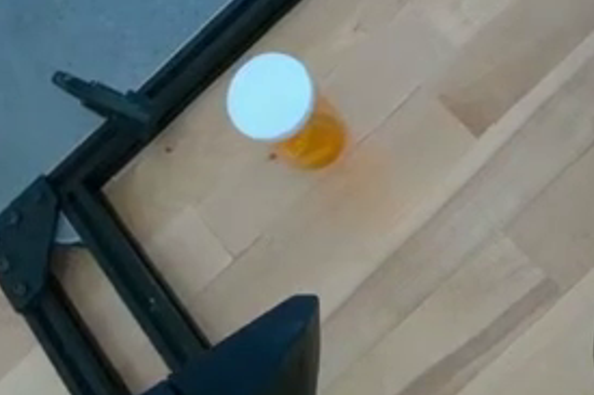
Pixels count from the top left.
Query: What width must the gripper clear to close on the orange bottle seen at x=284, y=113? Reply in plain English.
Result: My estimate is 38mm.
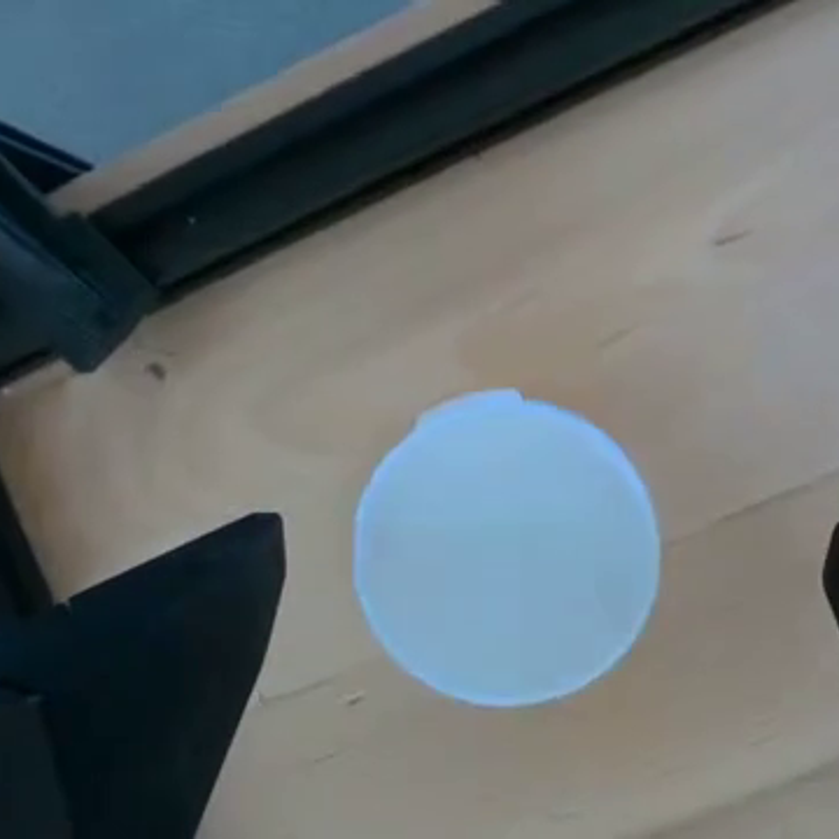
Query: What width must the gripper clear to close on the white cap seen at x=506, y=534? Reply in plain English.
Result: My estimate is 43mm.
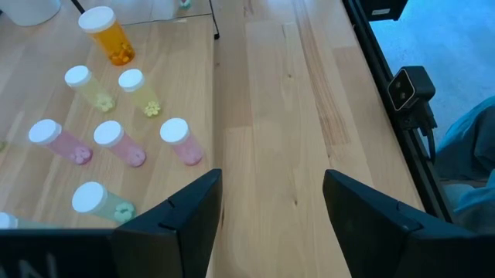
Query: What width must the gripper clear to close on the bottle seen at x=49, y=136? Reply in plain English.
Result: My estimate is 26mm.
